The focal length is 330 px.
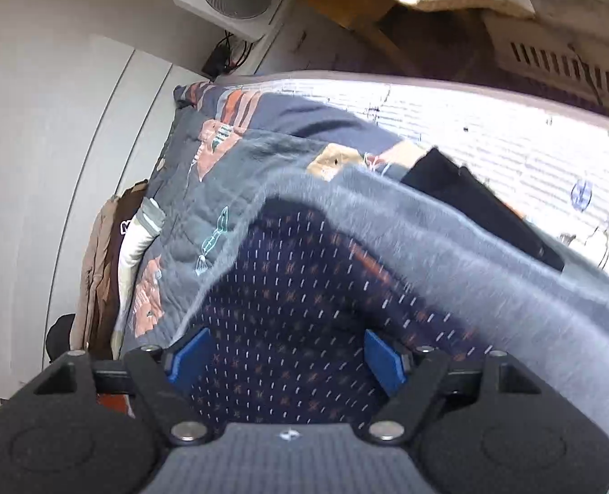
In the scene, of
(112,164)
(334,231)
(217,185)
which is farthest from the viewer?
(112,164)

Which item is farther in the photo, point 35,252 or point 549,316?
point 35,252

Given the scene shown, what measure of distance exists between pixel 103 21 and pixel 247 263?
1225 millimetres

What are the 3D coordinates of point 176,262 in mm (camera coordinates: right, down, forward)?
(-342, 41, 859)

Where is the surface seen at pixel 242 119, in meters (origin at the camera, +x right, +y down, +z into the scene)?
(-0.151, -0.315, 0.783)

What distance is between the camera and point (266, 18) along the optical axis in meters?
0.974

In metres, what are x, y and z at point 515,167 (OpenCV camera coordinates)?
(0.221, -0.083, 0.295)

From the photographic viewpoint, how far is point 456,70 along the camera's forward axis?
70.9 cm

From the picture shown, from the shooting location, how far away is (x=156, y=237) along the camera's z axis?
41.98 inches

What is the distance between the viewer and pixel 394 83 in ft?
1.541

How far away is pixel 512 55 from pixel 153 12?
116.9cm

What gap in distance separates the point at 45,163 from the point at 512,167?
4.404 feet

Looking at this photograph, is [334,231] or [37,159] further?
[37,159]

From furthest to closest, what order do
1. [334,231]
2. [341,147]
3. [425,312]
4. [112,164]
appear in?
1. [112,164]
2. [341,147]
3. [334,231]
4. [425,312]

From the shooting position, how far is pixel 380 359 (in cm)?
10.6

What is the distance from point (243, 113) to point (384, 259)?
2.413 feet

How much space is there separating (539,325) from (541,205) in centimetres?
21.3

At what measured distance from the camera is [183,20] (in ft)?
3.300

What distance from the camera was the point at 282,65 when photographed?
3.438ft

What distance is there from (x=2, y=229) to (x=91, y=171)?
1.517 feet

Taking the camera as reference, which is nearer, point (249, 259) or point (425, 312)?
point (425, 312)

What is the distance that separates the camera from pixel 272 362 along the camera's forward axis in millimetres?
182

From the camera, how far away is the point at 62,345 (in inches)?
36.45
